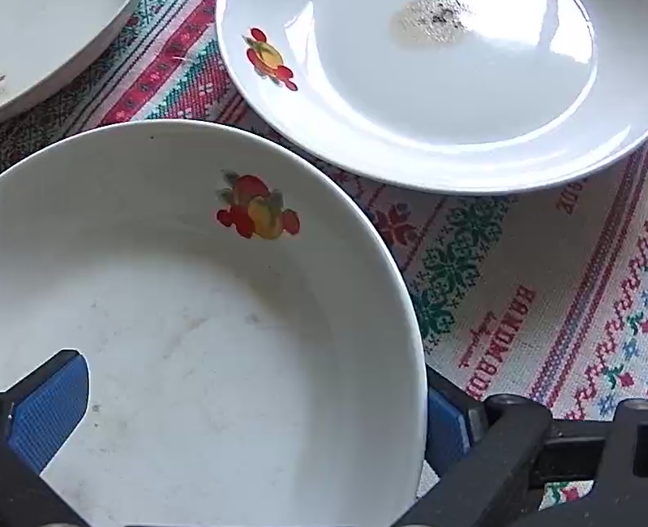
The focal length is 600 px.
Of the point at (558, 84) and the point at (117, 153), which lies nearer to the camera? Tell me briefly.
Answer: Closer: the point at (117, 153)
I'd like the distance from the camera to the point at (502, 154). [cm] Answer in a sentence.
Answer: Its depth is about 19.8 cm.
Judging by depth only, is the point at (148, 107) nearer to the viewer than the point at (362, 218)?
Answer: nope
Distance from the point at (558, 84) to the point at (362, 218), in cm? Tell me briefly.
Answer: Close to 12.2 cm.
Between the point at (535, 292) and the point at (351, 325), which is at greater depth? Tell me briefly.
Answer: Farther: the point at (535, 292)
